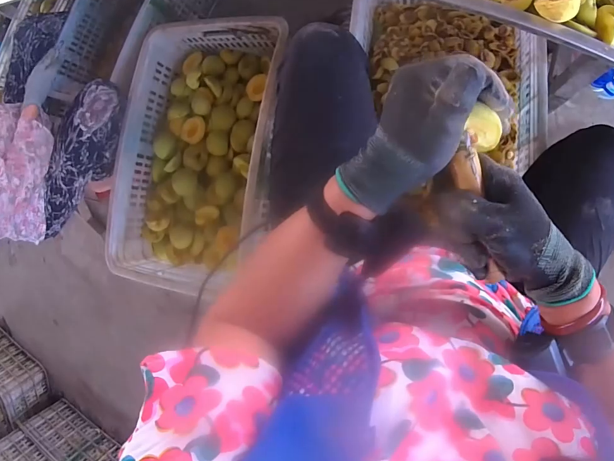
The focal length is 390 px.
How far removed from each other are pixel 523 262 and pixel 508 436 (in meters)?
0.13

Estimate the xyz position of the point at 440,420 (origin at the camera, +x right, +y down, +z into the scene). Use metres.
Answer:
(0.083, 0.131, 0.232)

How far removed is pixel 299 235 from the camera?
0.31 metres

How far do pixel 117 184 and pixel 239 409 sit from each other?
743 millimetres

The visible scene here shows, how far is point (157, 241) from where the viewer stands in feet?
3.11

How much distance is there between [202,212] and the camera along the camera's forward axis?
876 millimetres

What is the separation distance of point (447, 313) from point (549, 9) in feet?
1.30

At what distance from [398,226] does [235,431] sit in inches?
7.98

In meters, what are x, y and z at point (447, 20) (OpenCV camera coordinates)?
(0.272, -0.459, 0.713)

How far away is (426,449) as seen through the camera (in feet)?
0.69

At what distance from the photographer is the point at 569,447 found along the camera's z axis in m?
0.19

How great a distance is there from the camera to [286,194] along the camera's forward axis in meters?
0.48

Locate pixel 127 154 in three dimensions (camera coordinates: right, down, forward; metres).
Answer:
(-0.430, -0.169, 0.827)

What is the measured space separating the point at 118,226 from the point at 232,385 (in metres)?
0.72

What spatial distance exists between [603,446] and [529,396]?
0.07 metres

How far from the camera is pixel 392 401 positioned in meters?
0.22

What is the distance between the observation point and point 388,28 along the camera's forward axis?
30.53 inches

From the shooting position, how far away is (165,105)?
0.92 meters
